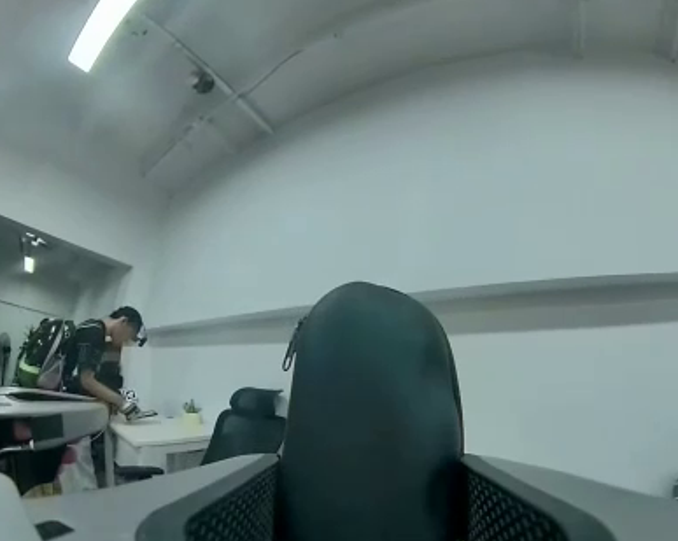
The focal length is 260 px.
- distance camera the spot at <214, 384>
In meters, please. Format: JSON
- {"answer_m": 1.69}
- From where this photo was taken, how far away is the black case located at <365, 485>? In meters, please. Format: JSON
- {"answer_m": 0.08}
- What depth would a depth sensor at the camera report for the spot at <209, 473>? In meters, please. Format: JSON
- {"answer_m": 0.07}
